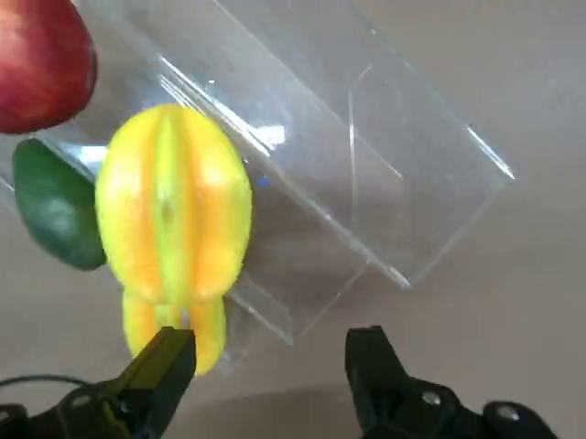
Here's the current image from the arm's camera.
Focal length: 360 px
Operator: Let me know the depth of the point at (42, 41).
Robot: 14.6 centimeters
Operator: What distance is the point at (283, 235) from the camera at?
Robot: 31.8 centimeters
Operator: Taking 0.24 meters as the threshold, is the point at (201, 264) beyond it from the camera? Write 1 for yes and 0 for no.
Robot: 0
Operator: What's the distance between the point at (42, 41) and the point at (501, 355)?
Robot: 42.3 centimeters
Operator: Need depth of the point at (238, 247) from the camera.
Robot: 17.8 centimeters
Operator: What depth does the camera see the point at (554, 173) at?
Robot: 32.0 centimeters
